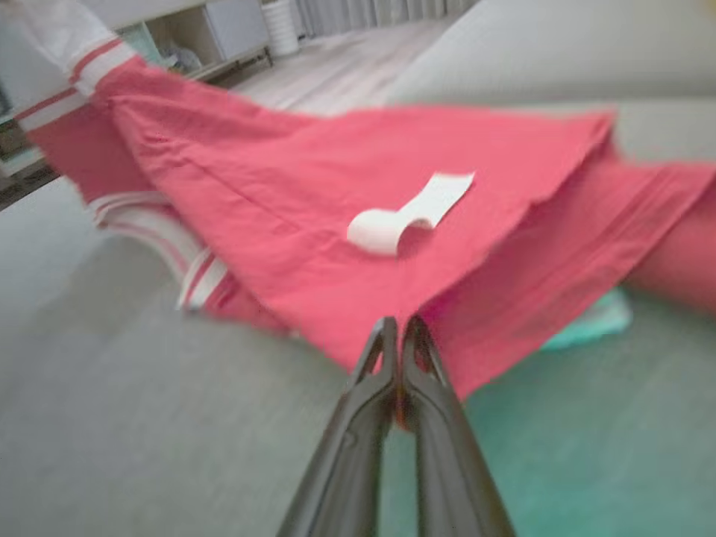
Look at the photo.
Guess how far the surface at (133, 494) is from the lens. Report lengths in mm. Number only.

143

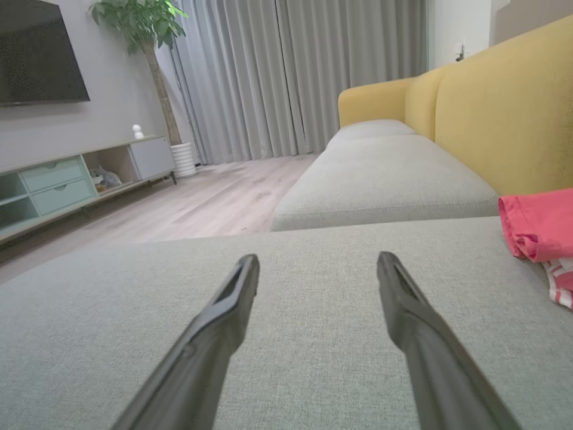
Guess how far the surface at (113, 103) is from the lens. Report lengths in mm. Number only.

2932

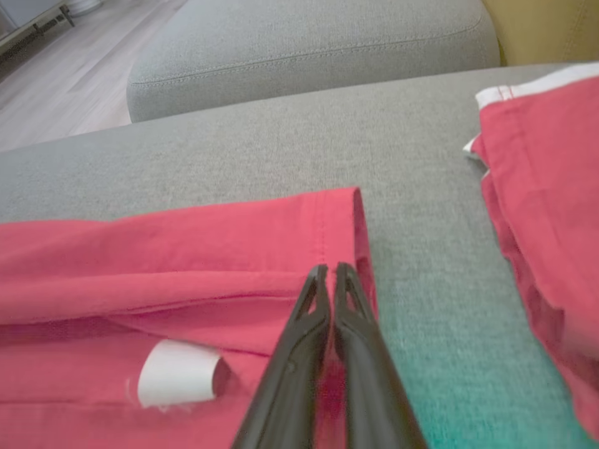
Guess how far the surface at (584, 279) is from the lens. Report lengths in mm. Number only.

87

